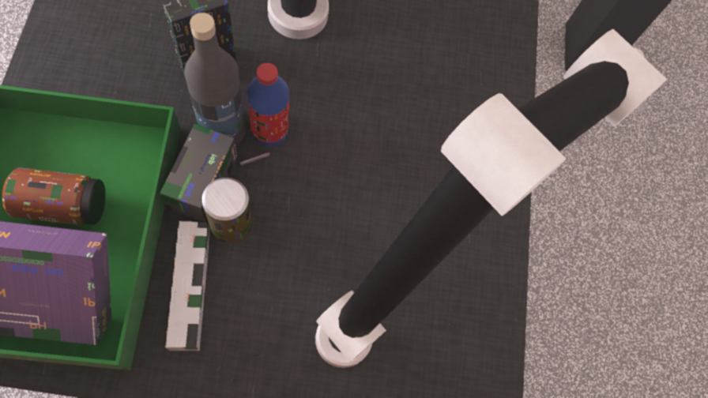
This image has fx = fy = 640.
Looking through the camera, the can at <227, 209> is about 91.5 cm away.
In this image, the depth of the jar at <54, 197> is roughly 94.0 cm.
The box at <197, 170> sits 98.2 cm from the camera.
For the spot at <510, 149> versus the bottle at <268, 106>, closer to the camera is the spot at <510, 149>.
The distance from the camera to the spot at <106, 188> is 103.0 cm.
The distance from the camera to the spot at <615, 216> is 201.0 cm.
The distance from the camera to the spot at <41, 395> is 165.8 cm.
